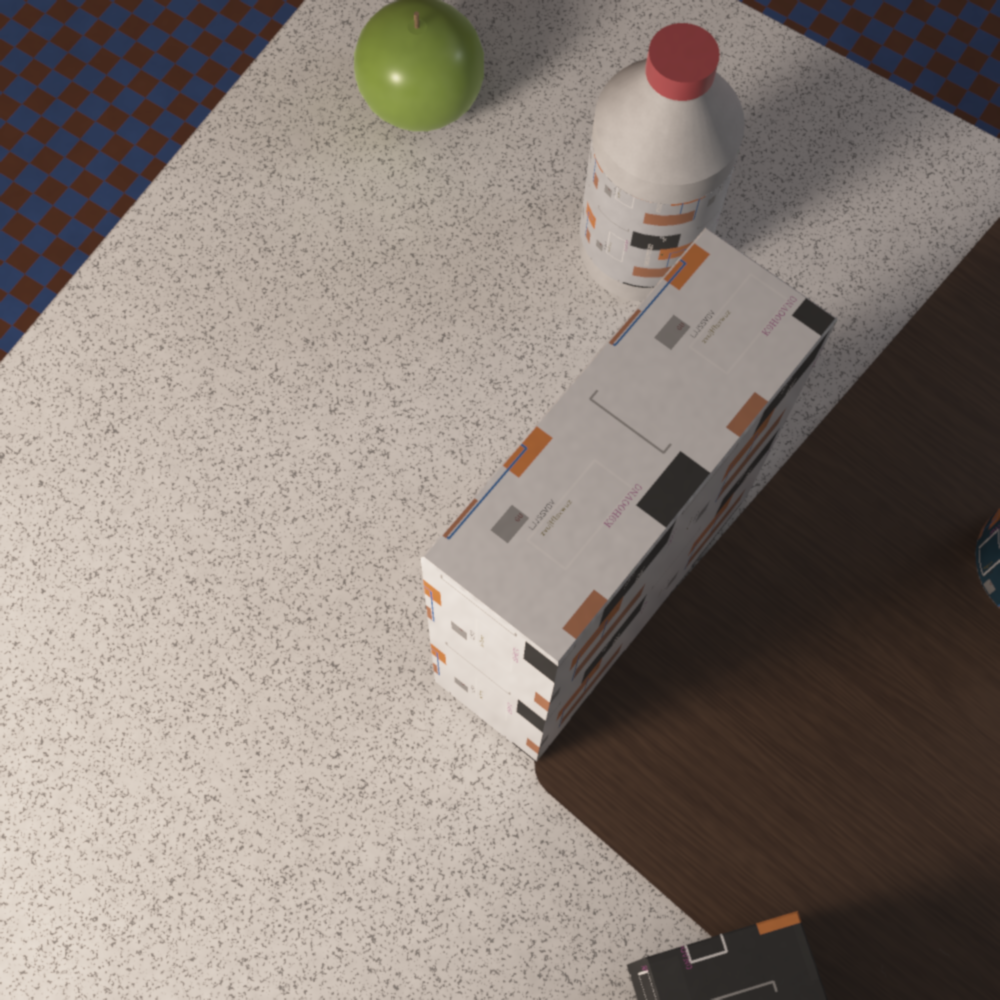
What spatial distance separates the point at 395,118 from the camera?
0.765 m

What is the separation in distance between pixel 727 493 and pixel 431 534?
0.534 feet

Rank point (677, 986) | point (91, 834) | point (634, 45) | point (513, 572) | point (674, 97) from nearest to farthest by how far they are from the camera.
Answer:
1. point (513, 572)
2. point (677, 986)
3. point (674, 97)
4. point (91, 834)
5. point (634, 45)

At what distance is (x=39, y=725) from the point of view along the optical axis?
0.688m

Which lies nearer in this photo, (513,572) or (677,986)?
(513,572)

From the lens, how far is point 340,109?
0.801 metres

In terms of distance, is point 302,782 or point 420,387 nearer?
point 302,782

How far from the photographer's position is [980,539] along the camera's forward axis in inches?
28.07

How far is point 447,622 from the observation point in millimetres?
568

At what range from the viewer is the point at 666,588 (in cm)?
67.4

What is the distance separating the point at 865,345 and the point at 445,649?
291 mm

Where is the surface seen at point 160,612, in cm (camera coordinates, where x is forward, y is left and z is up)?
(70.7, 16.2, -5.4)

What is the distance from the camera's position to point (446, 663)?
2.094 feet

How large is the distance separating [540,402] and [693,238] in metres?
0.110

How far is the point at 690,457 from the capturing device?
52.5 centimetres

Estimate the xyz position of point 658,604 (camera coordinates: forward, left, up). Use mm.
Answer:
(695, -74, -49)

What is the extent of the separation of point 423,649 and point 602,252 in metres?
0.215

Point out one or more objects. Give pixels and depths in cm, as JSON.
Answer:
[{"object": "box", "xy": [616, 491], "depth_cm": 52.0}]
